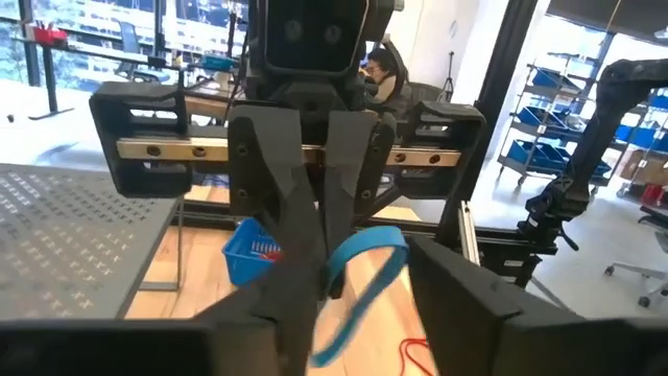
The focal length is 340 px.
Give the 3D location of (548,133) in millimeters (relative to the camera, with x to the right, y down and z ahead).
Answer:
(2452, -670, 3871)

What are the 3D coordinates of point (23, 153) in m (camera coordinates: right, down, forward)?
(-2.443, -0.298, 2.614)

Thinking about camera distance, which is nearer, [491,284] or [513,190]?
[491,284]

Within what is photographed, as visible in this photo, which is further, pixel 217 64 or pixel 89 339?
pixel 217 64

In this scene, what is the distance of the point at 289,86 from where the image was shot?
16.4cm

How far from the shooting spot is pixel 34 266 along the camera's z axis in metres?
0.221

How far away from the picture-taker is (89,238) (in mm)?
259

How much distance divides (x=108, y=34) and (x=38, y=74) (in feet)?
2.897

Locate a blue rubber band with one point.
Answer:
(355, 274)

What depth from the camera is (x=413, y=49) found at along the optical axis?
3.835 meters

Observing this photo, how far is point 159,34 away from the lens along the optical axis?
348.6 cm

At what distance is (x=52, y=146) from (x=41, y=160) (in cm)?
35.3

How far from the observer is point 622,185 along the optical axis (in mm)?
4826

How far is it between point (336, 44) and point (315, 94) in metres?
0.025

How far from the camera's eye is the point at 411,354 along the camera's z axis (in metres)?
0.414

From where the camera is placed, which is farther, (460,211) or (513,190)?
(513,190)

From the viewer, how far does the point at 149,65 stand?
350.9cm

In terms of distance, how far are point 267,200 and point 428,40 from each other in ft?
13.685
